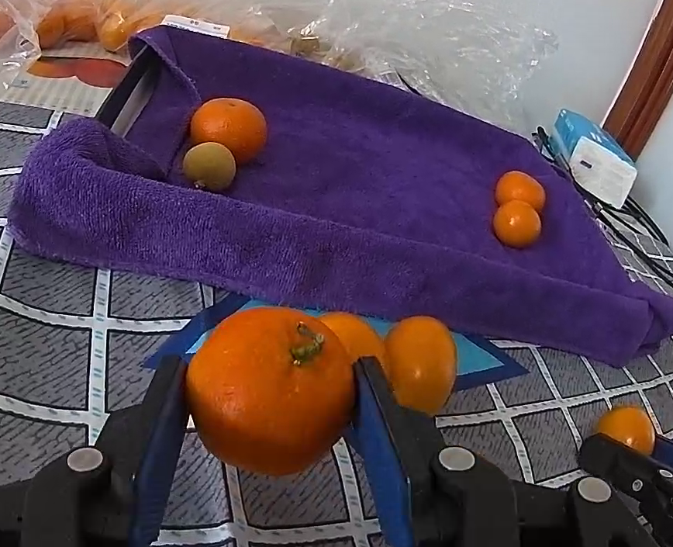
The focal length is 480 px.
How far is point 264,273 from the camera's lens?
0.186 metres

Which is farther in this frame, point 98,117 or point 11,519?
point 98,117

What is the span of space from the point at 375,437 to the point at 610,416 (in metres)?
0.166

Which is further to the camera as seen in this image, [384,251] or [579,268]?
[579,268]

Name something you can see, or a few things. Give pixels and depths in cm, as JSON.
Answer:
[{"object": "purple towel", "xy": [354, 188], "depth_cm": 28.0}, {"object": "small green-brown fruit", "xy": [209, 165], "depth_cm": 21.6}, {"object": "green stem", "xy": [310, 347], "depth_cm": 10.6}]

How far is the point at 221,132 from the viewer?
0.230m

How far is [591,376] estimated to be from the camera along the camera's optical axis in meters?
0.244

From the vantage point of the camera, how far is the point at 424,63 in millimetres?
413

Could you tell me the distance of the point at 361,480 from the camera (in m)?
0.152

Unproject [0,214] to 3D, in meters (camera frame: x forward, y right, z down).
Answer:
(0.160, -0.137, -0.023)

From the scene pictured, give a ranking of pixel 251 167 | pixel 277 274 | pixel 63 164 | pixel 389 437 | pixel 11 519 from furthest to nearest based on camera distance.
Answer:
pixel 251 167 → pixel 277 274 → pixel 63 164 → pixel 389 437 → pixel 11 519

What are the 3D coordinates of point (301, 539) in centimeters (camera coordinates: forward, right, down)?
(12.8, -0.8, 8.1)

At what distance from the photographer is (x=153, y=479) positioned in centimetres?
7.5

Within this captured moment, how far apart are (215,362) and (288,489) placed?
0.202 feet

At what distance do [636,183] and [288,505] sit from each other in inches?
29.07

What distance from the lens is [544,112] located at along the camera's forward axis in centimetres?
60.6

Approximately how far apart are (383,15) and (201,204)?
13.27 inches

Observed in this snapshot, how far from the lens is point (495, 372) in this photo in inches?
8.66
